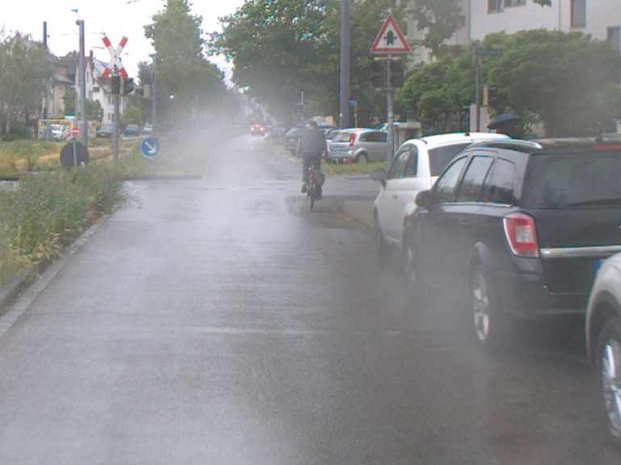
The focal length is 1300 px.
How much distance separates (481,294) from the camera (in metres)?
10.0

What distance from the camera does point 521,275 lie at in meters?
9.06

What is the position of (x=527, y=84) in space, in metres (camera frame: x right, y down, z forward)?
(8.02, -5.26, 48.90)

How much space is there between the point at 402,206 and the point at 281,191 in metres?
10.6

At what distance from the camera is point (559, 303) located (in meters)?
8.91

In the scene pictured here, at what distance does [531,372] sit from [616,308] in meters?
1.86

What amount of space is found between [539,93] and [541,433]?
40529mm

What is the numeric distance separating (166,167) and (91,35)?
14.6 ft

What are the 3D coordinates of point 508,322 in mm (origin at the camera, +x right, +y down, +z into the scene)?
(1411, 605, 9537)

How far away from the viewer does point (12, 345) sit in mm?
8991

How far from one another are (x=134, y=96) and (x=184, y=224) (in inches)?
158

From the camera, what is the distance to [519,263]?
9064mm

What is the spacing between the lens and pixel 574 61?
156ft

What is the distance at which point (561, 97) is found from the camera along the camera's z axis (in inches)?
1882

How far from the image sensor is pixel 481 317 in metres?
9.81

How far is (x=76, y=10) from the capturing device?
154ft

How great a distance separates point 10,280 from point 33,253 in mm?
1684

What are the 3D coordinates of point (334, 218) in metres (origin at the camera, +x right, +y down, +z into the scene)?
(0.42, -0.24, 22.73)
